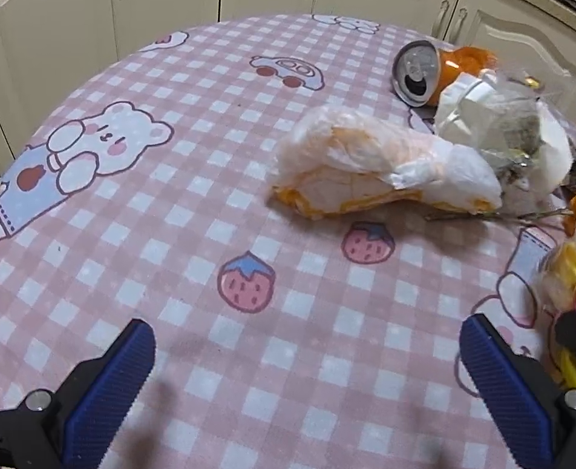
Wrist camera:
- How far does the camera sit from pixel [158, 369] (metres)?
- roughly 0.138 metres
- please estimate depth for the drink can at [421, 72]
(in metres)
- roughly 0.255 metres
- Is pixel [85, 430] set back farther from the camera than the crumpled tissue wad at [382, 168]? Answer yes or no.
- no
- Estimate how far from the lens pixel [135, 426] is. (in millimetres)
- roughly 123 millimetres
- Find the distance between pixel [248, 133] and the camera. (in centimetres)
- roughly 23.2 centimetres
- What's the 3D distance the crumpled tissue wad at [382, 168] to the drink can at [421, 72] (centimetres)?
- roughly 14.0 centimetres
